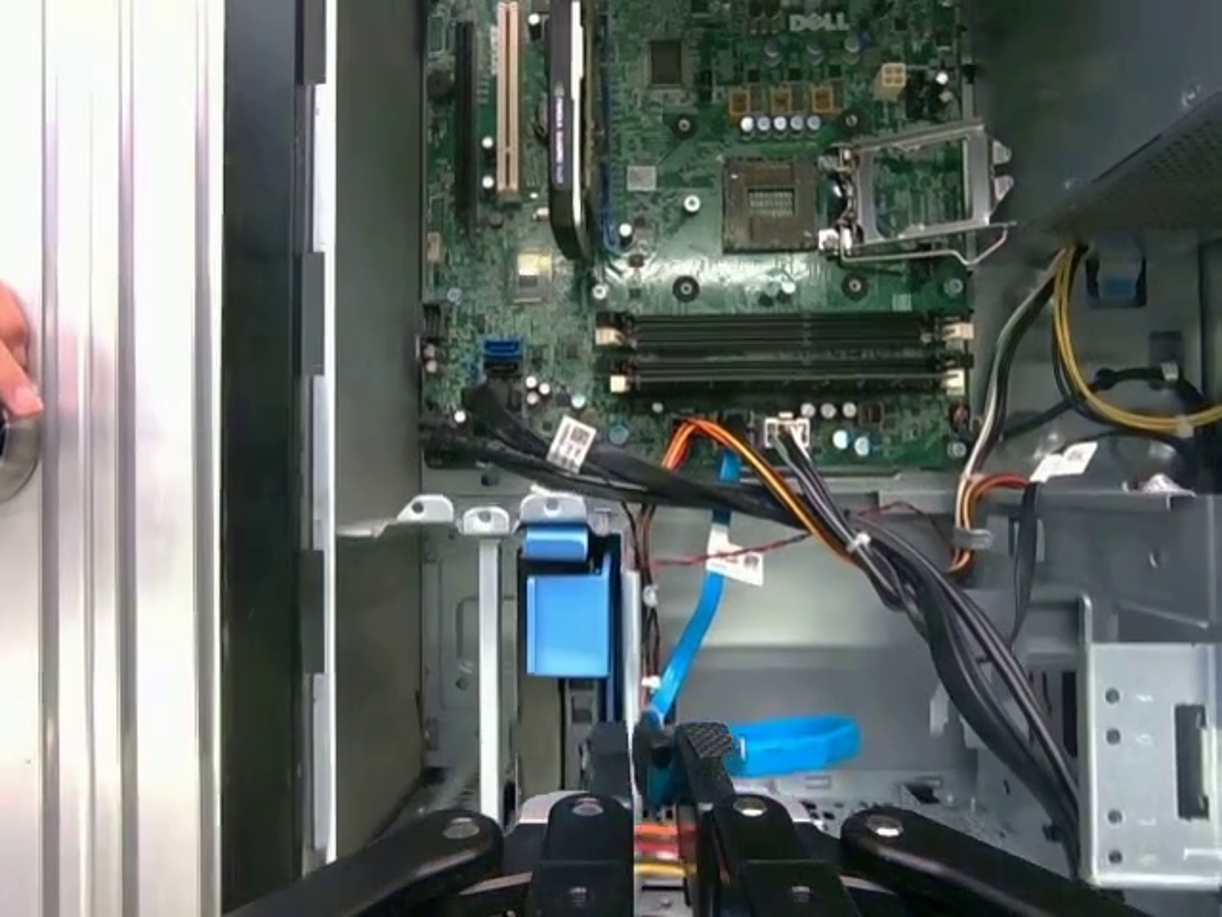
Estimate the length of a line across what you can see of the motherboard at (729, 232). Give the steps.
Actual span ≈ 23.5 cm
Edge pixels: (427, 226), (961, 237)
Span in pixels = √((961 − 427)² + (237 − 226)²) = 534 px
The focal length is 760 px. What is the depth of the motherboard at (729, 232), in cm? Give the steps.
Depth = focal length × actual span ÷ span in pixels = 760 × 23.5 ÷ 534 = 33.4 cm
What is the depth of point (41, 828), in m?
0.37
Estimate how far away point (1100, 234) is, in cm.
30.5
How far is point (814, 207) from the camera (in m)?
0.34
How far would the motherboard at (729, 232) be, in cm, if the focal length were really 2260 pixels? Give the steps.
Depth = focal length × actual span ÷ span in pixels = 2260 × 23.5 ÷ 534 = 99.5 cm
